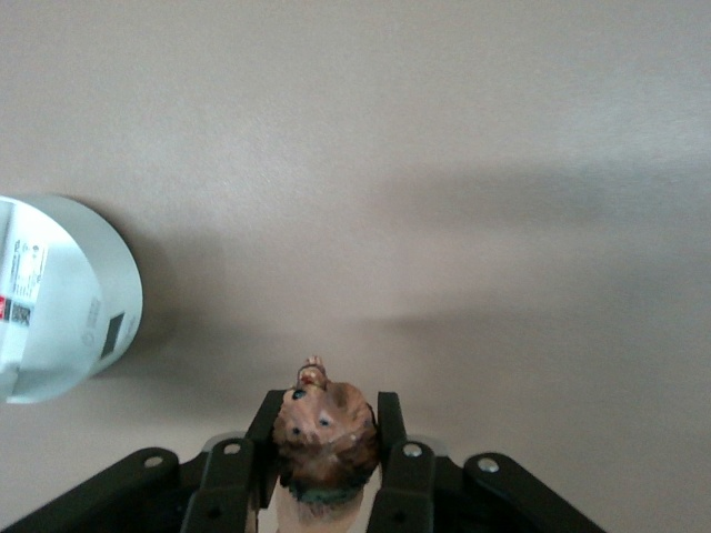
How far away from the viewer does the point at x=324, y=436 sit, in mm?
119mm

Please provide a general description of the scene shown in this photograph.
A black gripper holds a small, painted brown figurine above a plain greyish-beige surface. A pale, rounded object bearing printed labels is partly visible at the left edge. Soft shadows fall across the otherwise empty surface.

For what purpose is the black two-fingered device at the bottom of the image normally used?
It is normally used to grasp and hold objects.

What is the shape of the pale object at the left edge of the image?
It appears round and roughly cylindrical.

